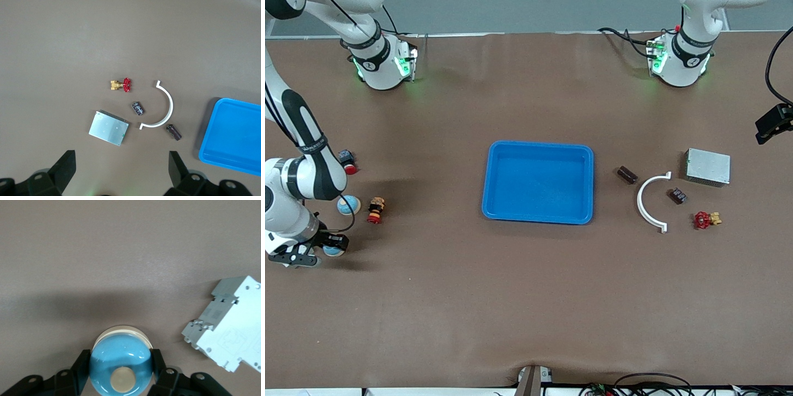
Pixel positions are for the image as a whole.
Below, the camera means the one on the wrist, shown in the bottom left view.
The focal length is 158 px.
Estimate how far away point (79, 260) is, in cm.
15.5
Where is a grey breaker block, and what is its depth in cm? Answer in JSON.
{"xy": [226, 331], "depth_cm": 13.1}
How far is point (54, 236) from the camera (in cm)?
15.2
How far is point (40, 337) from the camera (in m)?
0.156
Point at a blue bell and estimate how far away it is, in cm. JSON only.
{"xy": [121, 365], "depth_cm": 12.8}
